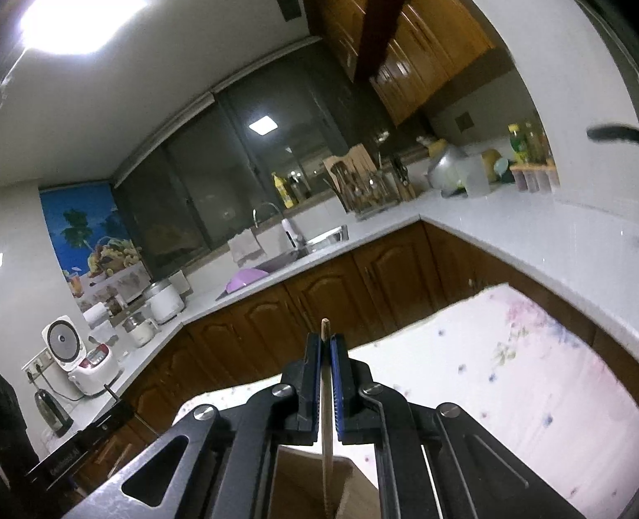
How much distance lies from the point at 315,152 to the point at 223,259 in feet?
3.406

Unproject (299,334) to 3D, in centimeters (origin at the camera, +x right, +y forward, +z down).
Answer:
(-10.6, 128.8, 39.0)

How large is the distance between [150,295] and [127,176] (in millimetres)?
1288

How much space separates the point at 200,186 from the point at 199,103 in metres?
0.720

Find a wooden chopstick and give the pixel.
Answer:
(324,327)

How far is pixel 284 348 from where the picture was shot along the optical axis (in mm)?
1320

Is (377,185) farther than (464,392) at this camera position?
Yes

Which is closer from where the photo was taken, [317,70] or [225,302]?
[225,302]

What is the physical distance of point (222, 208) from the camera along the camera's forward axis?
188.6cm

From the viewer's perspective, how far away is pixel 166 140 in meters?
1.758

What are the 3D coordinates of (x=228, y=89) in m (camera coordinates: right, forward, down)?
(-0.731, 1.616, -1.390)

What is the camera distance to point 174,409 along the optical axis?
966mm

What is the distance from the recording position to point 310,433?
62mm

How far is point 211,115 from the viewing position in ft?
5.569

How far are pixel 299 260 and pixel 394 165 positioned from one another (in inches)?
29.74

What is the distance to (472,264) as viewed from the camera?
2.201 feet

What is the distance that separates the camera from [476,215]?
0.694 metres
